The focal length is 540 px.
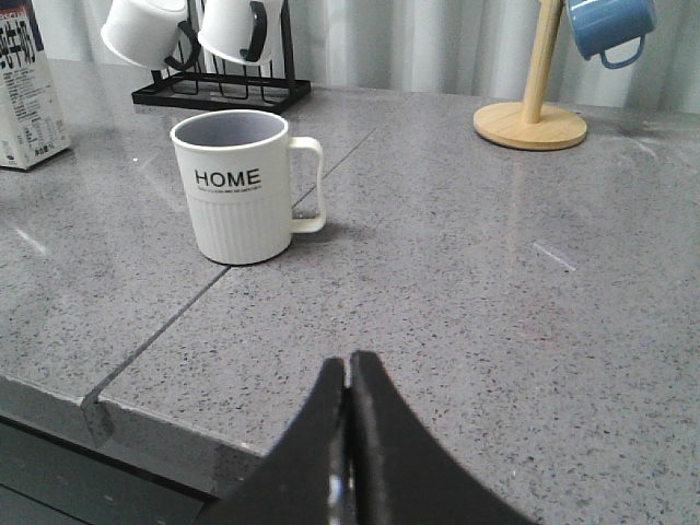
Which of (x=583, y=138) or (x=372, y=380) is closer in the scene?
(x=372, y=380)

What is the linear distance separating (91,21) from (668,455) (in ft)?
3.387

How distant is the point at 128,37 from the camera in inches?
26.85

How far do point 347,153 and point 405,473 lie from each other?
1.777ft

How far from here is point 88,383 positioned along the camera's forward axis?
0.310 metres

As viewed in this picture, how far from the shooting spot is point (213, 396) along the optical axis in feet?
0.983

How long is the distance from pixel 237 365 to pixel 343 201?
21.9cm

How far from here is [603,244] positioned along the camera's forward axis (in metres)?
0.425

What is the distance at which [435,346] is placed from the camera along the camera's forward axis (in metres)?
0.331

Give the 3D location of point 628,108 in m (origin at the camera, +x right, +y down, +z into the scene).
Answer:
(0.363, -0.182, 0.700)

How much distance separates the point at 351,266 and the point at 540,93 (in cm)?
34.6

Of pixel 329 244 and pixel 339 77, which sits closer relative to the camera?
pixel 329 244

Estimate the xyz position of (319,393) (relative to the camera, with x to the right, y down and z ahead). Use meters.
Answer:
(-0.005, 0.025, 0.095)

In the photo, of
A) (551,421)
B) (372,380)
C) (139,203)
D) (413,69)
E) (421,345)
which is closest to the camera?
(372,380)

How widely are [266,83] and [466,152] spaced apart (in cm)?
36.1

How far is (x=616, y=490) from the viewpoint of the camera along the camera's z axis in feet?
0.814

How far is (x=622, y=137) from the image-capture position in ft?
2.025

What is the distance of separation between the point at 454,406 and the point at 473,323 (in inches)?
2.83

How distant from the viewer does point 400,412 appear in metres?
0.088

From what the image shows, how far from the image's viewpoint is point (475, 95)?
780 millimetres

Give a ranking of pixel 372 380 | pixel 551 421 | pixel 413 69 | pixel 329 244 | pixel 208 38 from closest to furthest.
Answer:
pixel 372 380, pixel 551 421, pixel 329 244, pixel 208 38, pixel 413 69

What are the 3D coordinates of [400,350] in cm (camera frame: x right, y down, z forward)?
(3.3, 6.1, 32.8)

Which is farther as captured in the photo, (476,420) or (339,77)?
(339,77)
